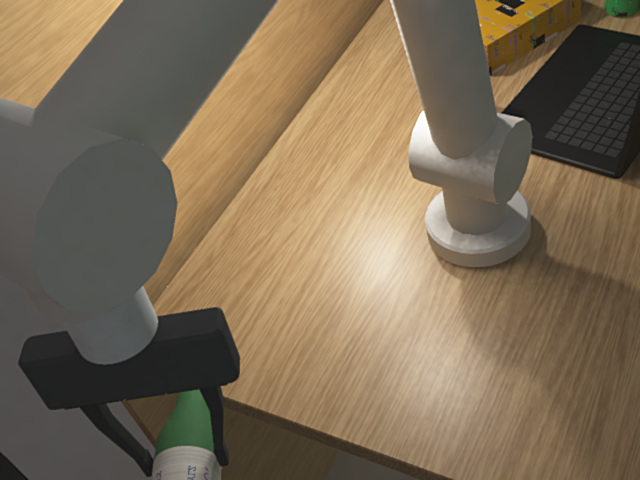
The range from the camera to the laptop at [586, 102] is 122.6 centimetres.
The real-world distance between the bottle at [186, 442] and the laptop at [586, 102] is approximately 84.7 centimetres.
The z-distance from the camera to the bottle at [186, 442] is 69.0 centimetres.
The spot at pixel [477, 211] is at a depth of 102.6 centimetres.
